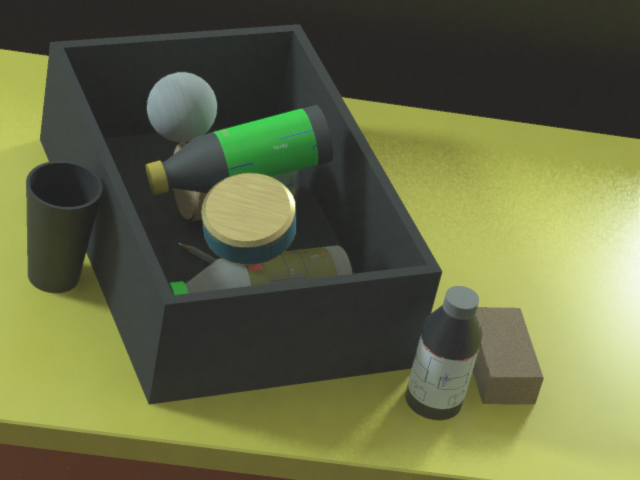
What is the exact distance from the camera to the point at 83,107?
201.3cm

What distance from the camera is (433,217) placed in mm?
2170

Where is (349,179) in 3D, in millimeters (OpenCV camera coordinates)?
(28, -58, 2071)

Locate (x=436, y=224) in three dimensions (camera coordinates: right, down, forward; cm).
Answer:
(11.7, -1.6, 216.2)

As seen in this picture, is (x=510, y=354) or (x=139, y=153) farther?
(x=139, y=153)

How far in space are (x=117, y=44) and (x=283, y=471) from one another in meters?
0.47

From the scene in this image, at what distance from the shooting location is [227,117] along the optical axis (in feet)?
7.26

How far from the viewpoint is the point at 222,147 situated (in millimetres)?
1992

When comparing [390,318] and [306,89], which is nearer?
[390,318]

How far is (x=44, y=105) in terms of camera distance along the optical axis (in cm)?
212.8

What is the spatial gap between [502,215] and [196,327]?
456 mm

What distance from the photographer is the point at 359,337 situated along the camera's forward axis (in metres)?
1.94

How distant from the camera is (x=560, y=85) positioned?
2.44 meters

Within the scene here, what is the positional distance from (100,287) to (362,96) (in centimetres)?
55.4

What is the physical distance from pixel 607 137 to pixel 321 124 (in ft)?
1.45

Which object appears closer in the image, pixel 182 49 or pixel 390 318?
pixel 390 318

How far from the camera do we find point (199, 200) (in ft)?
6.71
